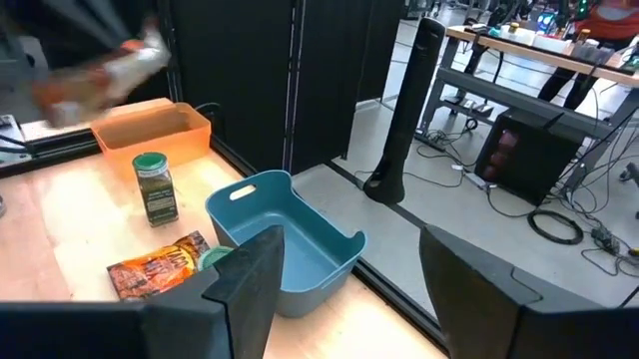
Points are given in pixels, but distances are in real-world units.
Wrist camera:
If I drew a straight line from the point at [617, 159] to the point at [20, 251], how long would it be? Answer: ~358.6 cm
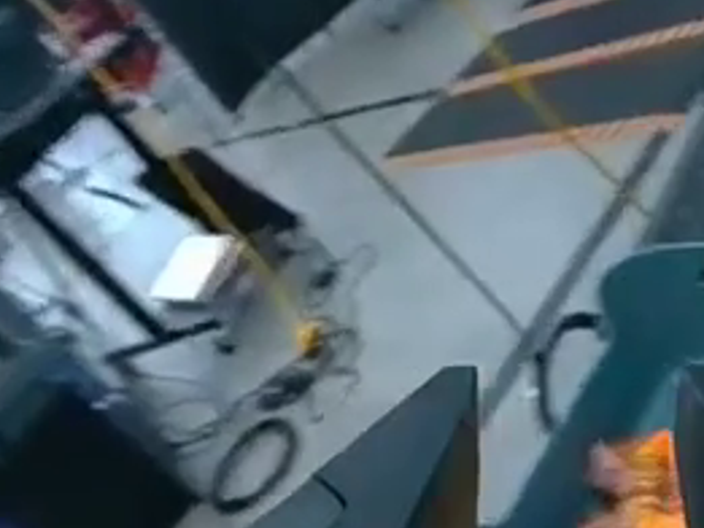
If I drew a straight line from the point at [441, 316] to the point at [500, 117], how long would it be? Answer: ~114.8 cm
